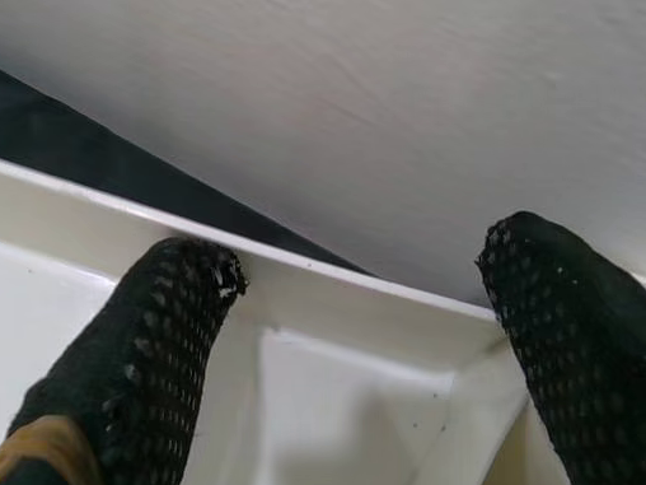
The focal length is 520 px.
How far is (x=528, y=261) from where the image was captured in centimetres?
8.6

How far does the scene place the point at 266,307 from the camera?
0.395ft

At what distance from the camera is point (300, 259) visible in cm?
10.2

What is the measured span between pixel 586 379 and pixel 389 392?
6.6cm

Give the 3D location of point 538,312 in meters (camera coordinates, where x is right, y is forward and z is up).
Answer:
(0.034, 0.083, -0.011)

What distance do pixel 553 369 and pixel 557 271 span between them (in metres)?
0.015

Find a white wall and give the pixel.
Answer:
(412, 73)

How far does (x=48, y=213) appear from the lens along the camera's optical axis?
107mm

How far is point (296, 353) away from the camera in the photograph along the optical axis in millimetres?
131

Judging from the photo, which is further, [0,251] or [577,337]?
[0,251]

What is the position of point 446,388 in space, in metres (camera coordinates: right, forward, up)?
(0.031, 0.132, -0.037)

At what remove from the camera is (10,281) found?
0.416 feet

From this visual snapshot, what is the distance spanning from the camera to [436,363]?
0.424 ft

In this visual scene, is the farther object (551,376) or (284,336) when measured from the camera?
(284,336)

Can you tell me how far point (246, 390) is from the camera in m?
0.129

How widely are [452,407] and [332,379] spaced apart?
0.030 meters

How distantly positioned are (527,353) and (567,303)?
14mm

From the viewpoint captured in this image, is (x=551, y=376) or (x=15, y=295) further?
(x=15, y=295)
